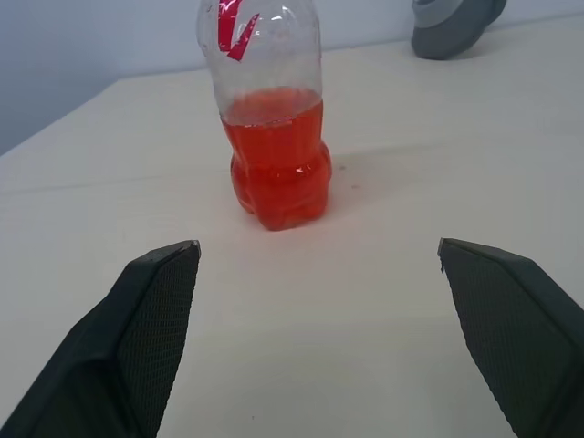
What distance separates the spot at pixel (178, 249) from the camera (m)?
0.089
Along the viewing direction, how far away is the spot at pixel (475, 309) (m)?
0.084
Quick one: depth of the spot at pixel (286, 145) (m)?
0.198
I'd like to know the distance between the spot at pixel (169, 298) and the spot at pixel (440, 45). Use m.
0.489
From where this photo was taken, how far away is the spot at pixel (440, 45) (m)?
0.451
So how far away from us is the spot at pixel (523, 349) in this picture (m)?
0.067
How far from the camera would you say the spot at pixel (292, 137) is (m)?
0.196
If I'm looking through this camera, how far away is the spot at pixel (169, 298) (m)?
0.078
